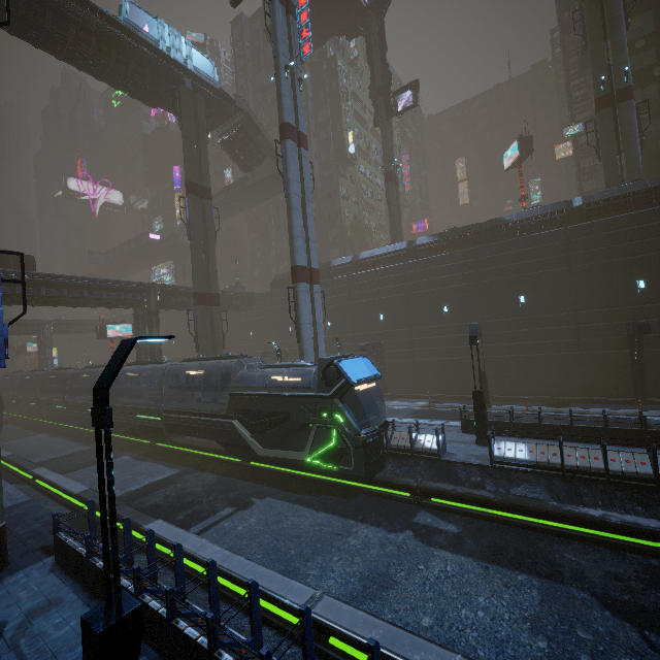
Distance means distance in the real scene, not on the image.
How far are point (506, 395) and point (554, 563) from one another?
18.4 m

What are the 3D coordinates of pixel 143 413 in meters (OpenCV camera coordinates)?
(-12.45, 5.55, 22.08)

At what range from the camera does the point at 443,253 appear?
28.4 m

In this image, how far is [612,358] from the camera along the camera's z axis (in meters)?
21.9

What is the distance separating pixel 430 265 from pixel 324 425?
19.7 m

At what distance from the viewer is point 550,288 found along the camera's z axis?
23.9 meters

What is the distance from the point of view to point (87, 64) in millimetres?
24984

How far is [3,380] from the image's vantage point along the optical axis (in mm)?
44625

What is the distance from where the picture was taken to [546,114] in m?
71.6

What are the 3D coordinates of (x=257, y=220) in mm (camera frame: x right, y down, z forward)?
(-12055, -18211, 54719)

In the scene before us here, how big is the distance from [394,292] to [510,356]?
36.0ft

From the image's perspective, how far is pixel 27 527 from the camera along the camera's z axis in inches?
441

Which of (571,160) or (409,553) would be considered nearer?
(409,553)

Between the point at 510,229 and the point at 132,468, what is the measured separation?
3095 centimetres

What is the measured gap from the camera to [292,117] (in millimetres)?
21000

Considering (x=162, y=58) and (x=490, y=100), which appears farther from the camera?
(x=490, y=100)

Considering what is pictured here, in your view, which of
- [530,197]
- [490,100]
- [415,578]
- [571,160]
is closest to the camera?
[415,578]

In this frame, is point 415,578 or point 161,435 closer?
point 415,578

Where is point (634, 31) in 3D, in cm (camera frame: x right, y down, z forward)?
(2607, -2554, 2823)

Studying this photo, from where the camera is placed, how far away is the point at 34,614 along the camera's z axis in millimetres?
7234

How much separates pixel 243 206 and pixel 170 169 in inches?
1433

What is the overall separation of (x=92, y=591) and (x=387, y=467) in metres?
11.0

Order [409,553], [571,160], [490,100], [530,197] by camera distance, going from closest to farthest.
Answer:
[409,553], [571,160], [530,197], [490,100]
